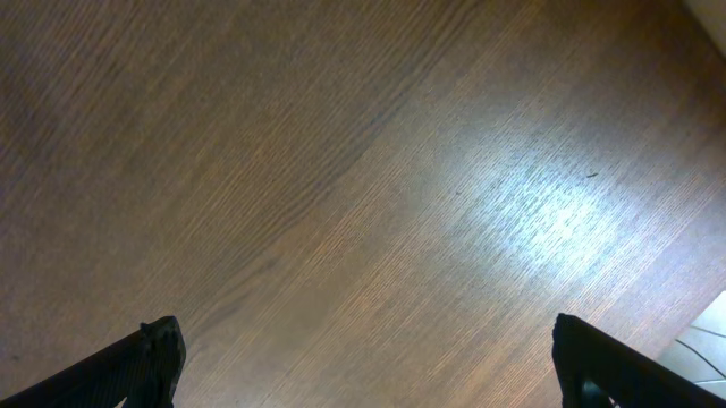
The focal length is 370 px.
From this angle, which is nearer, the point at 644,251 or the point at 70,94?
the point at 70,94

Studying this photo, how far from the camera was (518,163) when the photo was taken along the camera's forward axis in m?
0.308

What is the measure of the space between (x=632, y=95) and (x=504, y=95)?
11.5 centimetres

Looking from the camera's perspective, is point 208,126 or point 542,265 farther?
point 542,265

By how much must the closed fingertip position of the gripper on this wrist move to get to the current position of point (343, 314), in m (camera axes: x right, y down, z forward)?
(-0.014, 0.063, 0.225)

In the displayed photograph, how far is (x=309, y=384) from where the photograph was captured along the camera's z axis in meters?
0.332

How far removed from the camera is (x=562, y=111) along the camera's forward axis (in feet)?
0.992

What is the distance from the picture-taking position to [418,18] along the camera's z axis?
0.892 feet

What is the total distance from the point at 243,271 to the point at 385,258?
11.7 centimetres

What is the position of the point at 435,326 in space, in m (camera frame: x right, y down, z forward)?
(0.068, 0.113, 0.334)

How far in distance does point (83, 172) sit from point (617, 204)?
1.444ft

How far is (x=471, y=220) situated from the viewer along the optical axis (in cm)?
31.4

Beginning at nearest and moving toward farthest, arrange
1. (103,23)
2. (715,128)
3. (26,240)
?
(103,23) → (26,240) → (715,128)

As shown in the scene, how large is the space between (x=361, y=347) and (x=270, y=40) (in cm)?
26.4

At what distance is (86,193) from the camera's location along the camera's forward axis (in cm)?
27.1

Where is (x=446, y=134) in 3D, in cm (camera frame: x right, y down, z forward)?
(6.9, -5.5, 29.4)

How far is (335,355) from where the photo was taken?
0.328 m

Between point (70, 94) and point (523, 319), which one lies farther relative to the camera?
point (523, 319)

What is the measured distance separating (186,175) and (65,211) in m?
0.093

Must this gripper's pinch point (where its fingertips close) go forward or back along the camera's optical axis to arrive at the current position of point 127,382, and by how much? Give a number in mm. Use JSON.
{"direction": "back", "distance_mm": 19}

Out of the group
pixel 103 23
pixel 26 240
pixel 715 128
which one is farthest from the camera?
pixel 715 128

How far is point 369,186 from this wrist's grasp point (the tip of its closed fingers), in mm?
207

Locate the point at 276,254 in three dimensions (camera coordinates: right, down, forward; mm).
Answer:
(-68, 42, 300)

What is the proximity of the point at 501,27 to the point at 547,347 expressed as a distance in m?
0.294

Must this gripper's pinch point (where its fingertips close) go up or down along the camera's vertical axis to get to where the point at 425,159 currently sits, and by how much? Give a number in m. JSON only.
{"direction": "up", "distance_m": 0.070}

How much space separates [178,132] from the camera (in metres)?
0.269

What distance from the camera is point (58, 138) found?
26.0 cm
